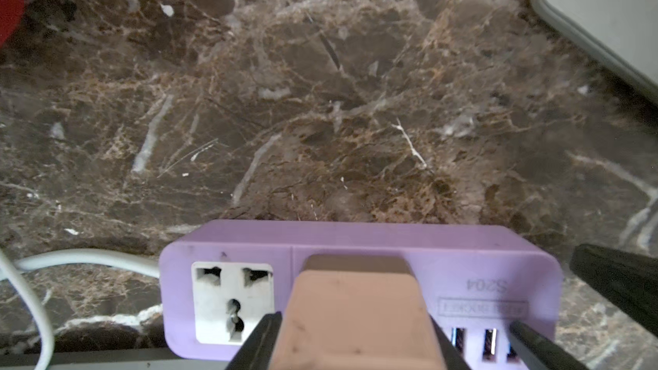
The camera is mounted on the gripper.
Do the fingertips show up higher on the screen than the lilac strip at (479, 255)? no
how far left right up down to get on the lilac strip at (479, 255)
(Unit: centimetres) right: 5.0 cm, up: 2.1 cm
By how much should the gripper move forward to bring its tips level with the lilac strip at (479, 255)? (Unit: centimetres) about 1.3 cm
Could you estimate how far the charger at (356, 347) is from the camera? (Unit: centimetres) about 6.0 cm
